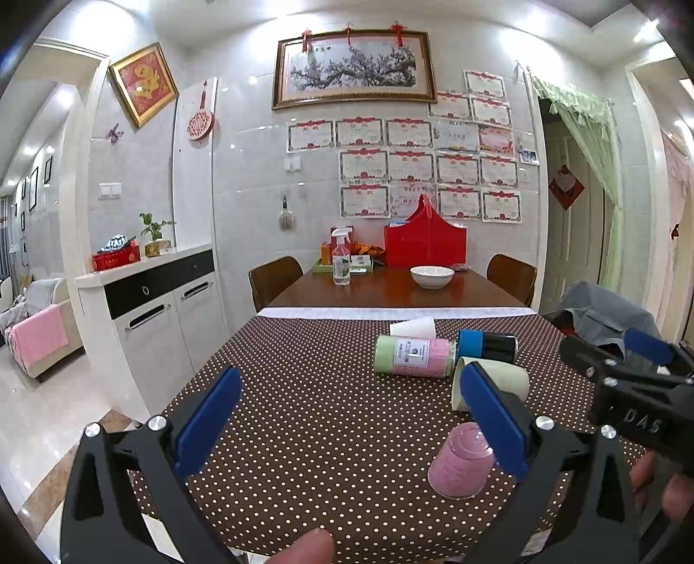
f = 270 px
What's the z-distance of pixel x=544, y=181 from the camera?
1.26 metres
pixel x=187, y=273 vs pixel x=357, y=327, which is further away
Pixel x=187, y=273
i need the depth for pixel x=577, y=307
0.68 metres
